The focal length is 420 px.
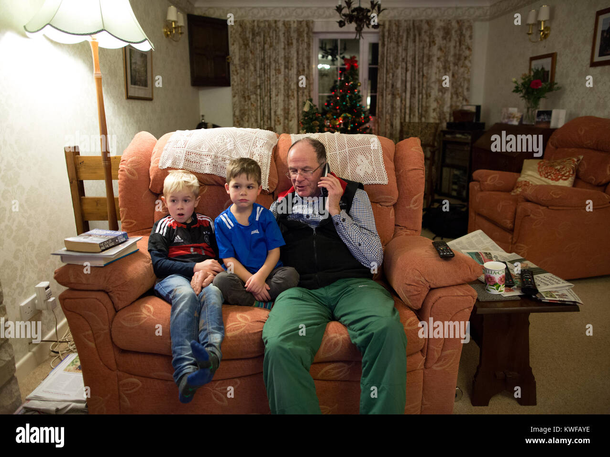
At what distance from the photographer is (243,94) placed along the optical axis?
18.4 ft

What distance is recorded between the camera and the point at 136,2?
3409 millimetres

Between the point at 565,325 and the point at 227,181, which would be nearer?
the point at 227,181

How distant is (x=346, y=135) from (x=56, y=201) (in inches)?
60.4

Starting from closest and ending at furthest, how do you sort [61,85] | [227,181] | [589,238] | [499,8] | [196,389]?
1. [196,389]
2. [227,181]
3. [61,85]
4. [589,238]
5. [499,8]

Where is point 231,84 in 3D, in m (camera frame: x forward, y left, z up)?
(5.55, 0.98, 1.92)

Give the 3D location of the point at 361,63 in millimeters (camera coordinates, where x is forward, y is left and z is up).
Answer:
(5695, -777, 2258)

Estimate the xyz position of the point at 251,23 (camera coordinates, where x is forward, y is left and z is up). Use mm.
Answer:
(5371, 692, 2650)

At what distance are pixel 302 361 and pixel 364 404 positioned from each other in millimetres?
231

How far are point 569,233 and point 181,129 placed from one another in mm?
3982

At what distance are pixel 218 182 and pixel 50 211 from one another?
3.02ft

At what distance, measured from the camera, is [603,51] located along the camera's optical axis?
11.8 feet

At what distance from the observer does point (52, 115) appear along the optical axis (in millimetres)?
2134

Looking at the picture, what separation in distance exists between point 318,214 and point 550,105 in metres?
3.75

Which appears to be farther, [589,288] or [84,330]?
[589,288]

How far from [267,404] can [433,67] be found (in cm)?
530

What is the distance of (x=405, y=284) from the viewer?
1.49 metres

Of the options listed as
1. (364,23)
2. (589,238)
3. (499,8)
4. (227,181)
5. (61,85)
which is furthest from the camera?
(499,8)

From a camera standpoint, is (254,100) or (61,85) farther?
(254,100)

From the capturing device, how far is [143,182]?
6.33ft

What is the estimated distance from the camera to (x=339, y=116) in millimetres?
4025

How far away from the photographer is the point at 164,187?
1.75 m

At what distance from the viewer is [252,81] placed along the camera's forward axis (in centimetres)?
556
